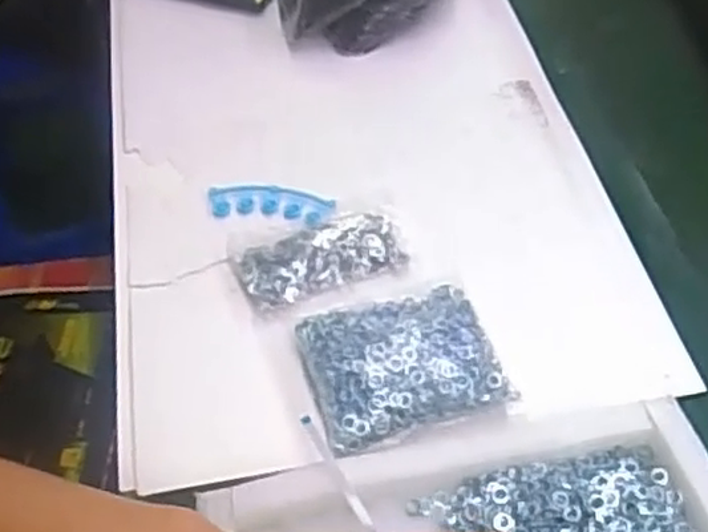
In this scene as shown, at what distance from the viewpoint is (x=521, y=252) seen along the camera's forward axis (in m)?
0.669

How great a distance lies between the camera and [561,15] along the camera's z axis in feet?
2.891

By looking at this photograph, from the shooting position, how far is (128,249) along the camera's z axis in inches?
26.08

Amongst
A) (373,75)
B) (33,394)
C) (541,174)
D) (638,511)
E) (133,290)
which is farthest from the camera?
(33,394)

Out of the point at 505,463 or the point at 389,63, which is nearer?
the point at 505,463

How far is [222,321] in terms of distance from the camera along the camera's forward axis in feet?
2.043

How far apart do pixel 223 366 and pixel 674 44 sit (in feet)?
1.659

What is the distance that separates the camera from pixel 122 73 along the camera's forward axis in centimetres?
77.9

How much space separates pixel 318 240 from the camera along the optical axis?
63.4 cm

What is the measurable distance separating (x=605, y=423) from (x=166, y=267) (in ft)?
1.071

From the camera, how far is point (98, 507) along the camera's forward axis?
442 millimetres

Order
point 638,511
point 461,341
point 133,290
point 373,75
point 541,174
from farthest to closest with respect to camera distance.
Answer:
point 373,75 > point 541,174 > point 133,290 > point 461,341 > point 638,511

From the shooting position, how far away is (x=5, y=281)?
1.119 m

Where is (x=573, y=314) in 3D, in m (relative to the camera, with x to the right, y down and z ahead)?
(0.161, 0.036, 0.631)

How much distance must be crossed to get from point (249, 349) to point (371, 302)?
9.5 centimetres

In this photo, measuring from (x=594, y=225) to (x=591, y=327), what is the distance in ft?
0.304

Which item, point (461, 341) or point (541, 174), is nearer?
point (461, 341)

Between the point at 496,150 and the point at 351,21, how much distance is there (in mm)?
186

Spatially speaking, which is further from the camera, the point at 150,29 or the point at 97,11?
the point at 97,11

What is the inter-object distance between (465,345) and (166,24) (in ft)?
1.520

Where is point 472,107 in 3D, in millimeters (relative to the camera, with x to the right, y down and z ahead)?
(101, -135, 737)

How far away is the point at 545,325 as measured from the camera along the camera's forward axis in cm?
63.3

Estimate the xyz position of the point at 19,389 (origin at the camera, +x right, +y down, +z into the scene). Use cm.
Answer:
(-39.0, 14.3, 102.7)
